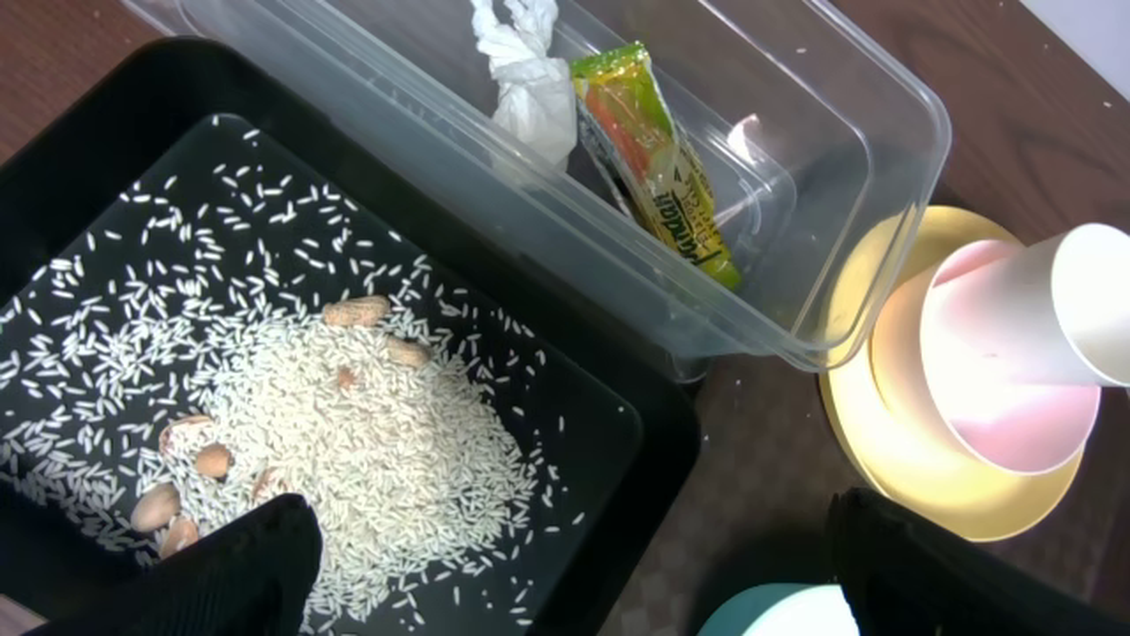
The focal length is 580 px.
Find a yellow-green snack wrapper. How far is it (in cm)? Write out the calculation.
Position in the image: (632, 138)
Edge pixels: (616, 193), (697, 154)
Size in the image = √((697 − 616)² + (193 − 154)²) = 90 px
Physical size ≈ 4.5 cm
Depth = focal length × physical size ÷ size in the image = 580 × 4.5 ÷ 90 = 29.0 cm
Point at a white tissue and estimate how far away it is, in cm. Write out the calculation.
Position in the image: (535, 113)
Edge pixels: (501, 88), (568, 74)
Size in the image = √((568 − 501)² + (88 − 74)²) = 68 px
Physical size ≈ 3.2 cm
Depth = focal length × physical size ÷ size in the image = 580 × 3.2 ÷ 68 = 27.3 cm
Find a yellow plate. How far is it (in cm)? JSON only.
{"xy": [986, 502], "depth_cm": 31.4}
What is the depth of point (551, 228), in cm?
21.8
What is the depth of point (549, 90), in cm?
25.3
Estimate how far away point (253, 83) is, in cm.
22.9
